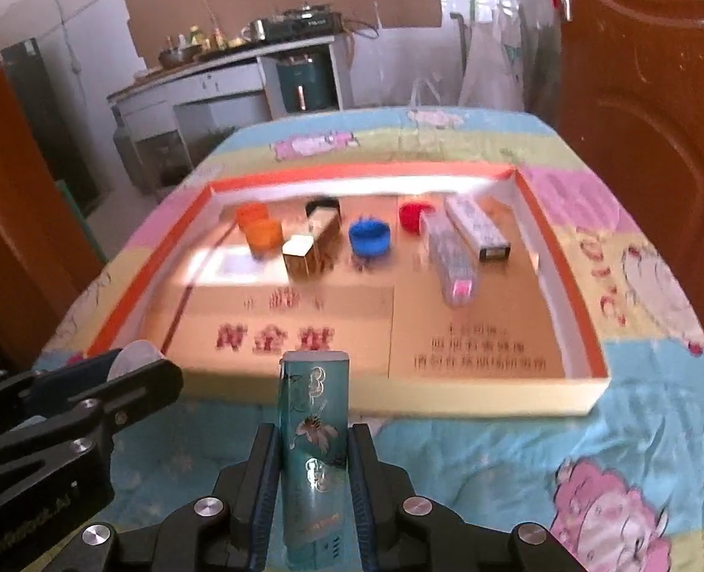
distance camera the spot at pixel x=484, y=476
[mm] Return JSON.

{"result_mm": 149}

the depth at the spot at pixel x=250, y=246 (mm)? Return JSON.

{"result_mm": 290}

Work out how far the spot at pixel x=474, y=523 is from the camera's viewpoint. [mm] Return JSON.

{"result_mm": 133}

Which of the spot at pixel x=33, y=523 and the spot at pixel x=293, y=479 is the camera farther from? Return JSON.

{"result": "spot at pixel x=293, y=479"}

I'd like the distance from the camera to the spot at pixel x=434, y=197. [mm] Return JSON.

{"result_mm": 329}

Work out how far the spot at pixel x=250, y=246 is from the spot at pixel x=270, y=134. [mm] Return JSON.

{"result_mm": 356}

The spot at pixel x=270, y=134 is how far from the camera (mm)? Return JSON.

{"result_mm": 567}

